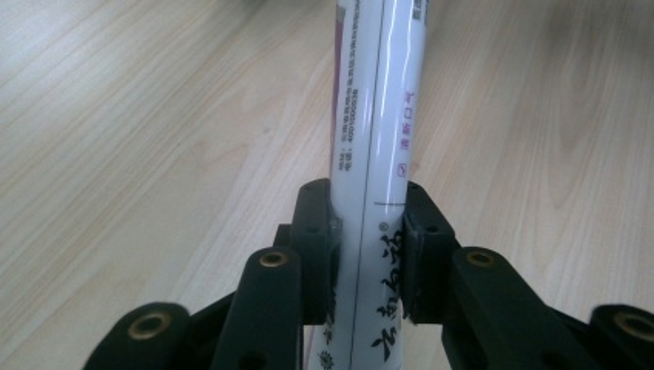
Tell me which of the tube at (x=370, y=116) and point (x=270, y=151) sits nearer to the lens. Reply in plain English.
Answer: The tube at (x=370, y=116) is closer to the camera.
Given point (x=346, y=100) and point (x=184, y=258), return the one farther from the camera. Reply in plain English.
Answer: Point (x=184, y=258) is further.
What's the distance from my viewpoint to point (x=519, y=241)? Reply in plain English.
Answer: It's 18.0 centimetres away.
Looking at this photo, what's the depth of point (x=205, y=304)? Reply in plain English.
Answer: The camera is 15.3 centimetres from point (x=205, y=304).
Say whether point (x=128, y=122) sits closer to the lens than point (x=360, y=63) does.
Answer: no
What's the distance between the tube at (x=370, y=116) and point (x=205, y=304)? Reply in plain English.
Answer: The distance is about 11.9 centimetres.
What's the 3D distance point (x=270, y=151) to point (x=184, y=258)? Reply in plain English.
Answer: Just about 7.0 centimetres.
